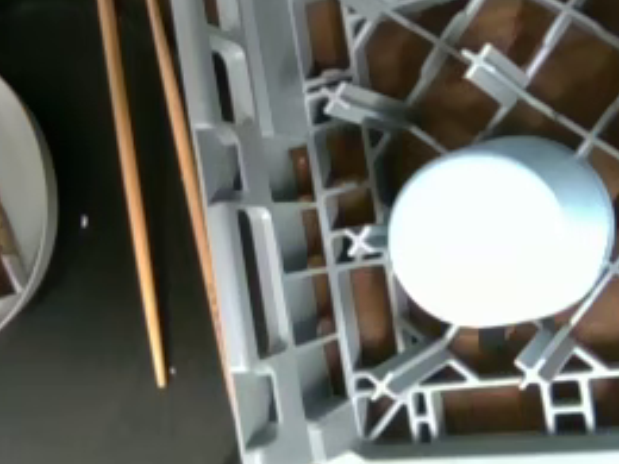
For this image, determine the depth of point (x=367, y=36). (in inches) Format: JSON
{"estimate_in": 14.3}
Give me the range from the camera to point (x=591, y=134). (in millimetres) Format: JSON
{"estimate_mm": 320}
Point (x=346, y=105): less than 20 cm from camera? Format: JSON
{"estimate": false}
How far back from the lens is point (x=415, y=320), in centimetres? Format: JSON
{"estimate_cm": 36.2}
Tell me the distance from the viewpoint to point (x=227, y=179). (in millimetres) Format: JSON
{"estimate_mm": 310}
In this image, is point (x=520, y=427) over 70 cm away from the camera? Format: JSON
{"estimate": false}
